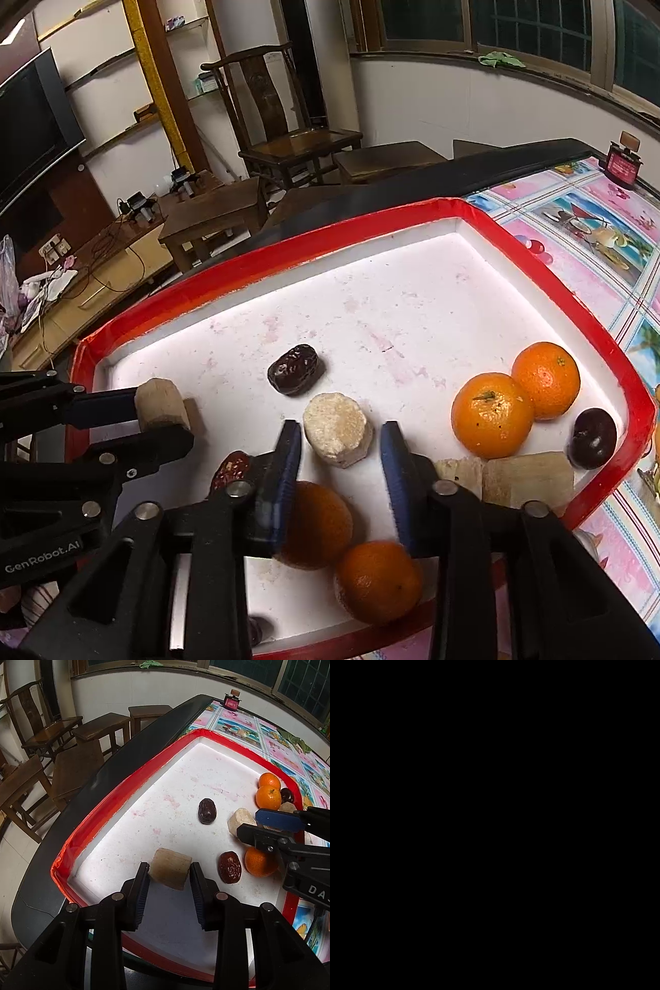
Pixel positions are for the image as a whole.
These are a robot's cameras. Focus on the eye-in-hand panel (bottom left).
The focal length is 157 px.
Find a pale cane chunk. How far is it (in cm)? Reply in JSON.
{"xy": [171, 872], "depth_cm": 10.7}
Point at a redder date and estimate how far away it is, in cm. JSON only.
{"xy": [230, 867], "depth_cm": 12.4}
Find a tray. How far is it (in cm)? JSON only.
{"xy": [131, 779], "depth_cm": 14.7}
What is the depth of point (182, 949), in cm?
9.9
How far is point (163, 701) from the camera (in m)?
1.063
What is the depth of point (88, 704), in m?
1.169
